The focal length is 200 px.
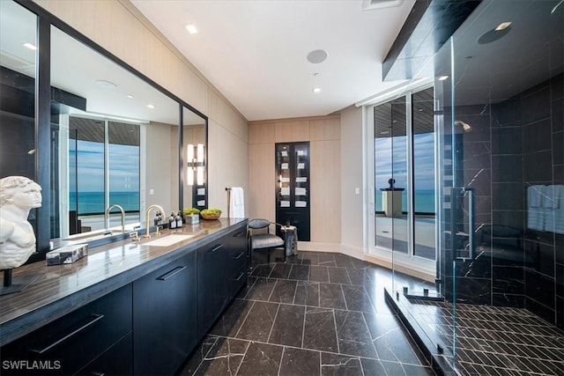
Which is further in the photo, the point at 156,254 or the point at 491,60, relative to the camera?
the point at 491,60

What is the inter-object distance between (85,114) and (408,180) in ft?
12.0

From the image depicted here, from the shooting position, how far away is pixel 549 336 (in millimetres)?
1768

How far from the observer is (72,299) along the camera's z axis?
747 mm

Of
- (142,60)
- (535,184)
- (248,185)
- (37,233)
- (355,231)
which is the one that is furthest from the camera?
(248,185)

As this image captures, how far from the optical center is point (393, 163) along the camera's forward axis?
3.17m

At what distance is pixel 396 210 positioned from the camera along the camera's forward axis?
319 cm

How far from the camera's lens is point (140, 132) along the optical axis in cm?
184

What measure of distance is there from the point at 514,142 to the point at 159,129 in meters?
3.84

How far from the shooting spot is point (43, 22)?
1.10 meters

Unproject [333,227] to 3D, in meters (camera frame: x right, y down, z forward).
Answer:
(1.07, 0.83, 4.22)

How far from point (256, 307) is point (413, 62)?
319 cm

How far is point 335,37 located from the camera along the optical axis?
2.00 metres

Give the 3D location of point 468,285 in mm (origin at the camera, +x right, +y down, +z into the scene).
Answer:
(2140, 1123, 2324)

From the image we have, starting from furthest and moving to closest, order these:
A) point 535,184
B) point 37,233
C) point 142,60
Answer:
point 535,184
point 142,60
point 37,233

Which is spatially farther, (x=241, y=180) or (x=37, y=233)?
(x=241, y=180)

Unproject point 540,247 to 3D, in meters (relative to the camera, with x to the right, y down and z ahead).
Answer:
(2.64, 0.61, 2.06)

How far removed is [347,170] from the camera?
4.04 metres

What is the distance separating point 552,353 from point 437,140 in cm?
213

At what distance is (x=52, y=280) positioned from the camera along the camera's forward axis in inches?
33.6

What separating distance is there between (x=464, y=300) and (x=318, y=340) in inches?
73.1

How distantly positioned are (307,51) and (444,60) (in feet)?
5.02

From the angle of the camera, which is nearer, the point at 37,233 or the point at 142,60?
the point at 37,233
